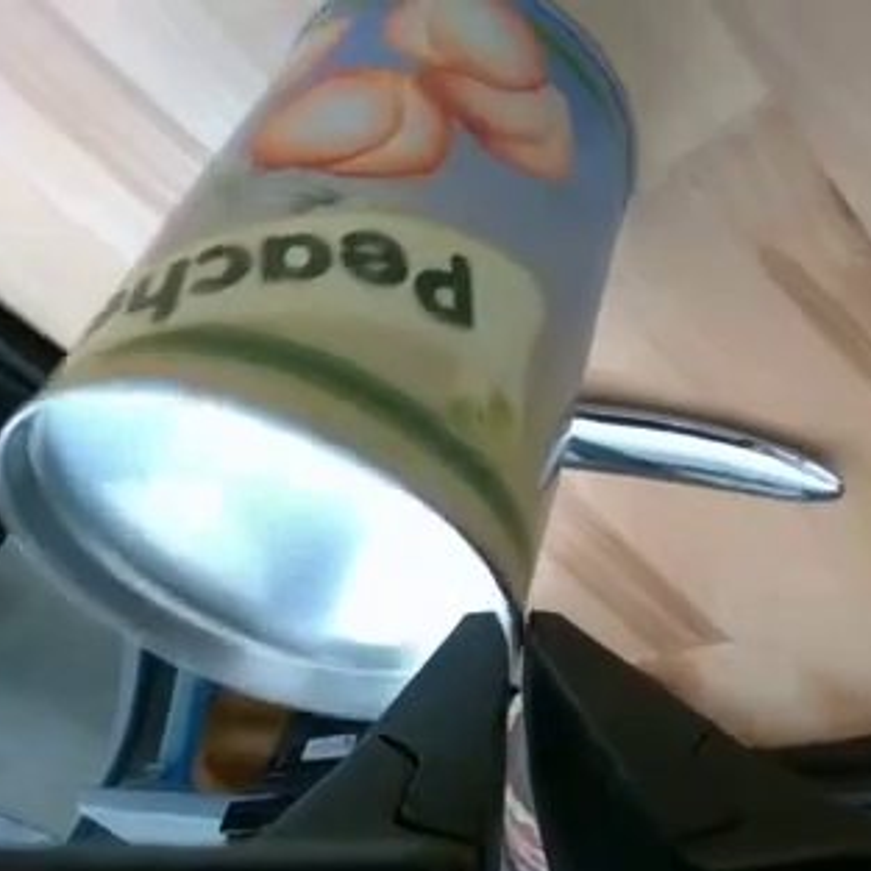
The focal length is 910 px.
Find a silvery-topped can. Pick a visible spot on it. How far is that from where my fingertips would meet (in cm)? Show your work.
Where the fingertips would meet: at (528, 654), depth ~ 10.9 cm
Silvery-topped can: at (293, 432), depth ~ 8.6 cm
Ahead = object depth - fingertip depth = 8.6 - 10.9 = -2.3 cm
Right of the fingertips ~ -2.5 cm
Down from the fingertips ~ -2.5 cm
Distance = sqrt(ahead**2 + right**2 + down**2) = sqrt((-2.3)**2 + (-2.5)**2 + (-2.5)**2) = 4.2 cm
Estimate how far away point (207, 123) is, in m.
0.179
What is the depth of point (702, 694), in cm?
29.6
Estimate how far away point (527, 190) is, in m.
0.116
